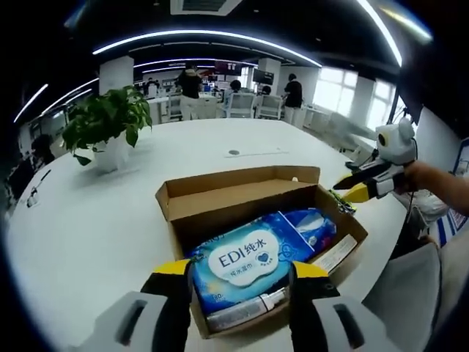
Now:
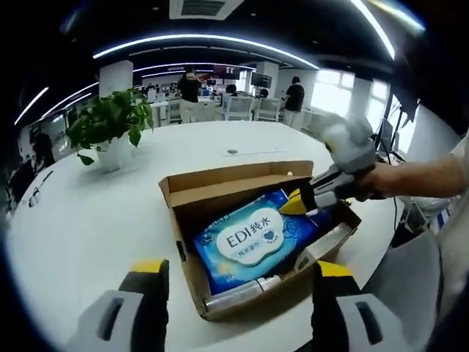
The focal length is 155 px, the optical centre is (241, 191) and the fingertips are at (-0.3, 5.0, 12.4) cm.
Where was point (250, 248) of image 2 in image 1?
[243, 270]
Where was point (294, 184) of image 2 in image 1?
[297, 197]
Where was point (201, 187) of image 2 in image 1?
[201, 192]
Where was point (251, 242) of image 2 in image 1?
[244, 263]
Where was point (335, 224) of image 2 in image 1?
[341, 237]
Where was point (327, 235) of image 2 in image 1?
[332, 250]
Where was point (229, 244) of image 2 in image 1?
[221, 263]
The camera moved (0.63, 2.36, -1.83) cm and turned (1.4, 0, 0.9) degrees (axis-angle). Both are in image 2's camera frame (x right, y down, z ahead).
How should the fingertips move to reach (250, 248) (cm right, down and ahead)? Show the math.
In image 1: (243, 270)
Lens distortion: too large to triangulate
Depth ~ 21.3 cm
Right of the camera ~ 1.3 cm
Down from the camera ~ 8.3 cm
Offset = (right, down, depth) - fingertips = (1.3, 8.3, 21.3) - (-0.3, 5.0, 12.4) = (1.6, 3.3, 8.9) cm
Between the fingers? no
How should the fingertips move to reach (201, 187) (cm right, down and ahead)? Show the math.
In image 1: (201, 192)
Lens distortion: small
With the camera's turn undone = (201, 192) rotated by (-1.4, 0, -0.9) degrees = (201, 196)
Parallax in y = 196 - 187 = 9 px, too small to triangulate
Depth ~ 36.5 cm
Right of the camera ~ -9.9 cm
Down from the camera ~ -1.0 cm
Offset = (right, down, depth) - fingertips = (-9.9, -1.0, 36.5) - (-0.3, 5.0, 12.4) = (-9.6, -6.0, 24.1) cm
Between the fingers? no
